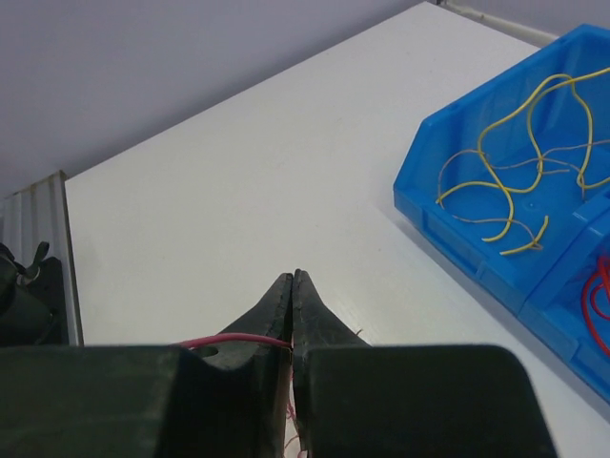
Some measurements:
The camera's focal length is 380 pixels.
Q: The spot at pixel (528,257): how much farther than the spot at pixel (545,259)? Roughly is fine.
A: 0.08 meters
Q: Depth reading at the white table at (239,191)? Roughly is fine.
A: 0.48 meters
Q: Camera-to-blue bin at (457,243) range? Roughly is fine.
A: 0.32 meters
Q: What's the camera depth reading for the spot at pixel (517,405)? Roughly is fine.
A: 0.03 meters
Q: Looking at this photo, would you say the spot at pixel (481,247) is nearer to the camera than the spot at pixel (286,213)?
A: yes
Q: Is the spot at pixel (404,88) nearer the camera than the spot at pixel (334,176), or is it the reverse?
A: the spot at pixel (334,176)
